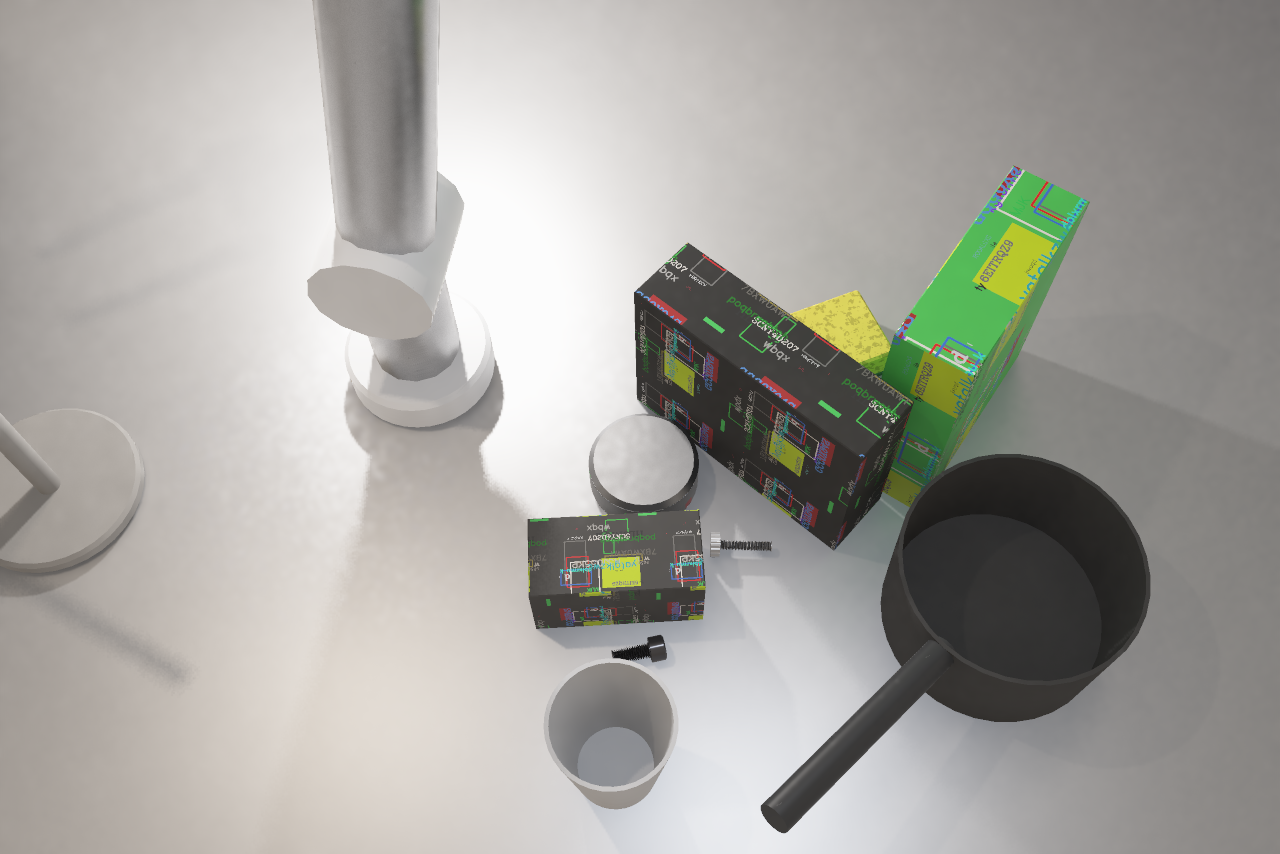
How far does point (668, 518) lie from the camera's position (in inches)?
36.62

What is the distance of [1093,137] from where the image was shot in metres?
1.181

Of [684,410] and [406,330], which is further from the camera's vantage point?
[684,410]

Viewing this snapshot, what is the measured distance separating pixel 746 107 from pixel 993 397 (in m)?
0.366

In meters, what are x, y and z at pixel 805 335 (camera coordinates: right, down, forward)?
(0.115, -0.064, 0.899)

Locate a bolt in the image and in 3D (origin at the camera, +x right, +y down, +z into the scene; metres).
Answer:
(737, 545), at (0.074, 0.090, 0.979)

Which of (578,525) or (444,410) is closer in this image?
(578,525)

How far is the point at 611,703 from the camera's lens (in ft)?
2.911

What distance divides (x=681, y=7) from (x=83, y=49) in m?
0.581

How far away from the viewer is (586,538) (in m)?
0.923

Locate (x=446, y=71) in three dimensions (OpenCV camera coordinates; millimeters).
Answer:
(-184, -339, 1230)

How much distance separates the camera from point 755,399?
902 millimetres

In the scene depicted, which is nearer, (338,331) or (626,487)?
(626,487)

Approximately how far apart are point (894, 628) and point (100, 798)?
1.879ft

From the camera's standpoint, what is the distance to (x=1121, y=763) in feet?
2.981

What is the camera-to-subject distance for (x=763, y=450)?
95.1cm

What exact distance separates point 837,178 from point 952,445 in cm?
31.7

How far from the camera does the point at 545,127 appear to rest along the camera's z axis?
119.5 centimetres
